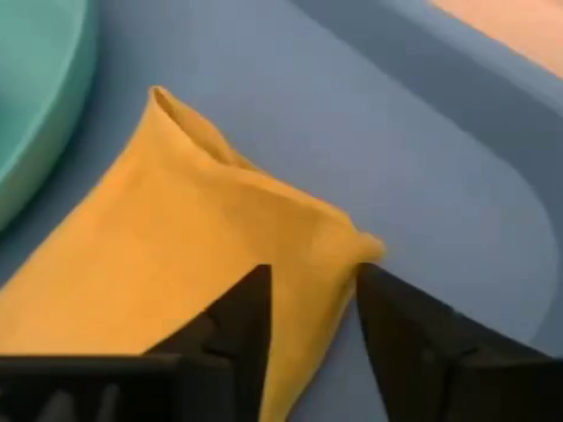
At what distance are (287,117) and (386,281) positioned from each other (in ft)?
0.299

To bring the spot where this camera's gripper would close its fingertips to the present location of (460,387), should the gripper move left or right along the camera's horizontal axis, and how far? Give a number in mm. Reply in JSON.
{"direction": "right", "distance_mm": 18}

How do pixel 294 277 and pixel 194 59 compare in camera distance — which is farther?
pixel 194 59

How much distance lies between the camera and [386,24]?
146 millimetres

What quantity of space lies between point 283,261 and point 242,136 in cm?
6.4

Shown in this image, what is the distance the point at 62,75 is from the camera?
0.156 meters

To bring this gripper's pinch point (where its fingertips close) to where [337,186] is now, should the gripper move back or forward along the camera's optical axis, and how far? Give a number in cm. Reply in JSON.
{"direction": "forward", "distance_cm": 3.3}

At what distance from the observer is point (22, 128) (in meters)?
0.192

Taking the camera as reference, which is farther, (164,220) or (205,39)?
(205,39)

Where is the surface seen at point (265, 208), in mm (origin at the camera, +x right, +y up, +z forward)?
(-5, 1, 128)

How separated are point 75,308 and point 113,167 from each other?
0.059 meters

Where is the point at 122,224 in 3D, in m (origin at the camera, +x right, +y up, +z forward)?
(-0.063, -0.005, 0.149)

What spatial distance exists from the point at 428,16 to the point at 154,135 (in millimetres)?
111

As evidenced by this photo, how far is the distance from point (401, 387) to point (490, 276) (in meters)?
0.059

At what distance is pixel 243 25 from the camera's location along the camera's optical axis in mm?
186

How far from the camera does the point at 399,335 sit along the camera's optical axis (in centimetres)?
7.7

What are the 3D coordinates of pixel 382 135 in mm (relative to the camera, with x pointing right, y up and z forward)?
(38, 29, 144)

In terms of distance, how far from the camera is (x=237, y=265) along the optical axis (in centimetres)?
13.1

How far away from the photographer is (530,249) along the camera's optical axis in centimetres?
11.7

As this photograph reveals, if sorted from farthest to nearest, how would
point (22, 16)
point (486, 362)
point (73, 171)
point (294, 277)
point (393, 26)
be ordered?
point (22, 16), point (73, 171), point (393, 26), point (294, 277), point (486, 362)

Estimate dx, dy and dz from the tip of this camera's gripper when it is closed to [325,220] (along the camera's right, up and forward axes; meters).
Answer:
(0.005, 0.016, 0.009)

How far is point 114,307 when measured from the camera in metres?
0.139

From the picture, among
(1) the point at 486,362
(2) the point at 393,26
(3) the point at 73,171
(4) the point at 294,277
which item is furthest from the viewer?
(3) the point at 73,171

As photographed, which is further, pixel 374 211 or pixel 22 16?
pixel 22 16

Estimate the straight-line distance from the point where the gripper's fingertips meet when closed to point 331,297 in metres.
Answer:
0.011

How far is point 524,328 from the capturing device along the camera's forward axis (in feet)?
0.360

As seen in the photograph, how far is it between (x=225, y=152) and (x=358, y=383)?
91 mm
